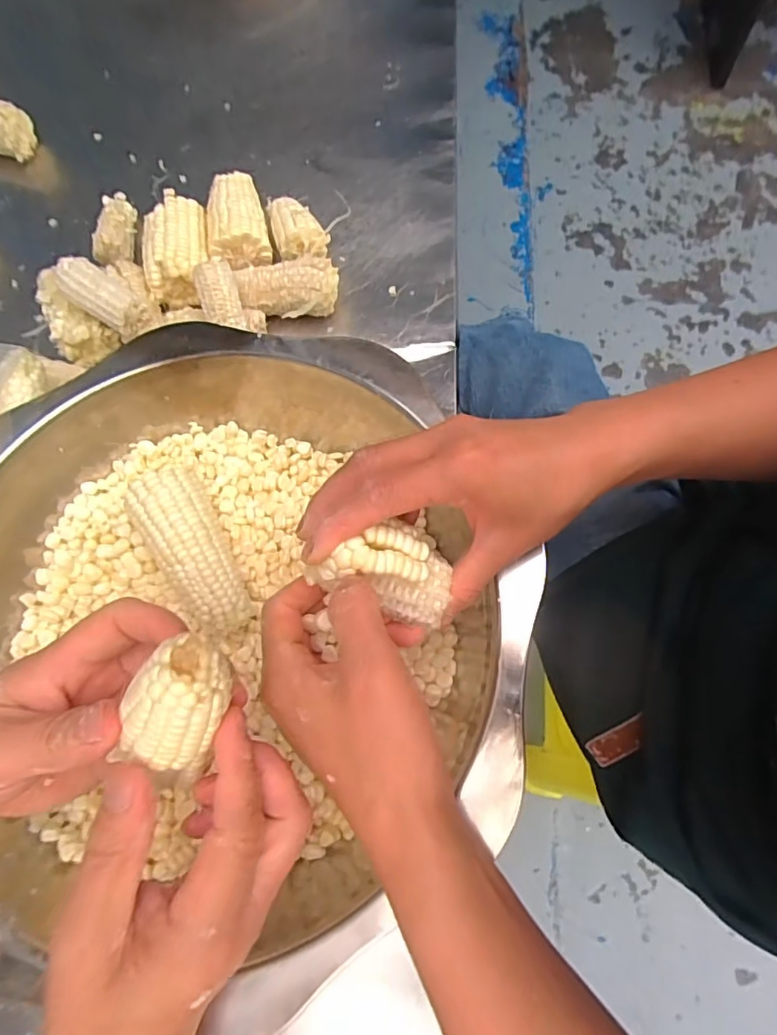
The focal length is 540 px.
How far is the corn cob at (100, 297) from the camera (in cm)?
44.0
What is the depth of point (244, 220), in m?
0.465
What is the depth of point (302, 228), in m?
0.468
